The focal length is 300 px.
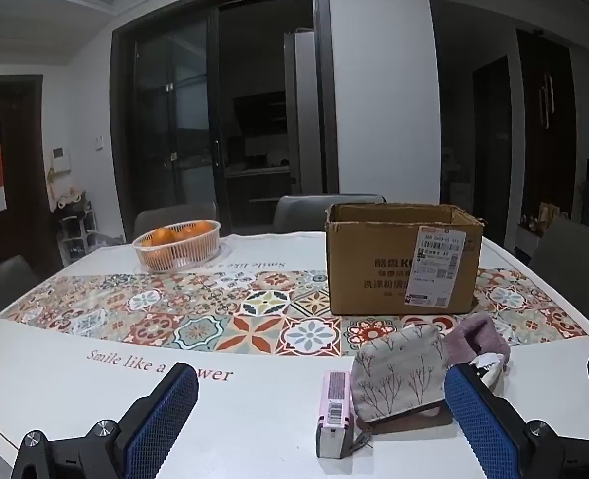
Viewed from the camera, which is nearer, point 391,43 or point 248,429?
point 248,429

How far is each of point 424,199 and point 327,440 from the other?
1628 mm

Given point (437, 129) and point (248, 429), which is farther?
point (437, 129)

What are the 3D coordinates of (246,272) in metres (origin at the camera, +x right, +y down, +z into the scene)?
(-0.109, 0.073, 0.669)

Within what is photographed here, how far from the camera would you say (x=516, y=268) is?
561 millimetres

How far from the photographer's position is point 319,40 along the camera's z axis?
144.7 centimetres

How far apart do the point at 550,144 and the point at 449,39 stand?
5.385ft

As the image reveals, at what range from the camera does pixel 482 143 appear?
9.710 feet

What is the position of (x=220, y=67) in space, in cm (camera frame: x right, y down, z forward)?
(-49.1, -111.5, 166.2)

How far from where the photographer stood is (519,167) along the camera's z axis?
213.5cm

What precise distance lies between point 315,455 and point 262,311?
11.51 inches

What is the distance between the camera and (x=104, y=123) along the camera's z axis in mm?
1766

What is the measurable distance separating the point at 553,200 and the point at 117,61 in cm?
382.4

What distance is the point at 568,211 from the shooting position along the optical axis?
79.01 inches

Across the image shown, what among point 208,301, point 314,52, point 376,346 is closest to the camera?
point 376,346

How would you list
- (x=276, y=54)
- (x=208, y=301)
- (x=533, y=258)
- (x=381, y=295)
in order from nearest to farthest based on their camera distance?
(x=381, y=295) → (x=208, y=301) → (x=533, y=258) → (x=276, y=54)

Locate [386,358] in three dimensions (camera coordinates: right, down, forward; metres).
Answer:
(0.082, 0.106, 0.244)

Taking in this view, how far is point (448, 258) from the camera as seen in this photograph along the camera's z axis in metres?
0.394

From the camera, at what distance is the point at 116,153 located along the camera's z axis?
6.003 feet

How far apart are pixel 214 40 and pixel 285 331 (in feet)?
6.402

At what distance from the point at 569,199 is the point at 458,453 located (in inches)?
122.76

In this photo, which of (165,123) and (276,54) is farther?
(276,54)

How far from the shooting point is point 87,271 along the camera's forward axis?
0.804m
